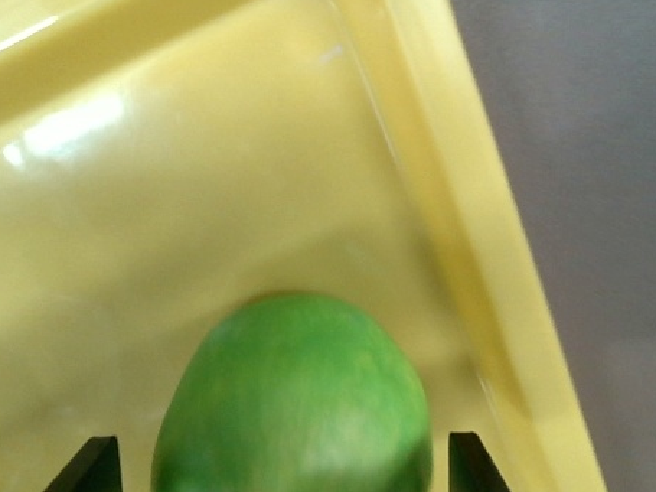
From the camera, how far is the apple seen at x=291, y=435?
12.8cm
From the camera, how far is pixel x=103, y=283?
18.6cm
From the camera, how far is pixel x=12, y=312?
19.2cm
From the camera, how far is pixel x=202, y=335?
19.2cm
